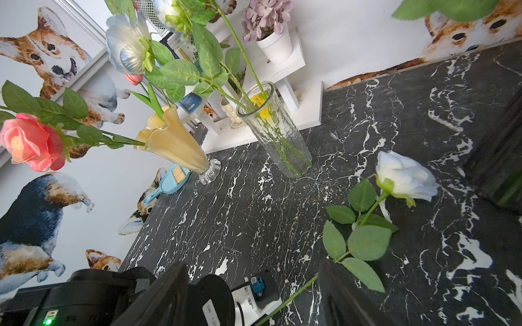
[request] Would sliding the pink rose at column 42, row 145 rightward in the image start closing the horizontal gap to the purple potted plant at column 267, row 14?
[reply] Yes.
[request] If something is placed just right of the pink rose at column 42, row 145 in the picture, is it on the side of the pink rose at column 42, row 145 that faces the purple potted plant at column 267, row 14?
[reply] Yes.
